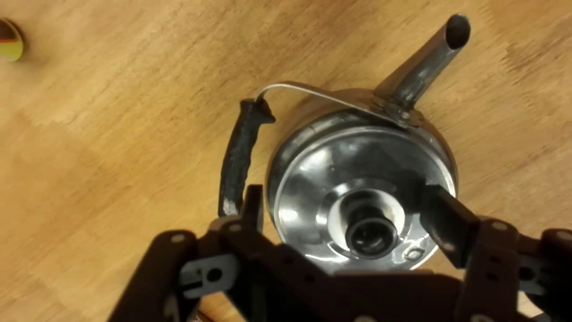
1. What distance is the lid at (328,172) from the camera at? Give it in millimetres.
~161 millimetres
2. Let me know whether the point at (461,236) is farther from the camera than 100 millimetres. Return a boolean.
true
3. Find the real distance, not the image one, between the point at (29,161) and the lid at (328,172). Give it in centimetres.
~25.1 centimetres
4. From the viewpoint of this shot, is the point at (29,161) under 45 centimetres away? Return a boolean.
true
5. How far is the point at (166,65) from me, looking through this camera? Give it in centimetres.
~22.8 centimetres
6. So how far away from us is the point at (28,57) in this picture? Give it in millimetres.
~232 millimetres
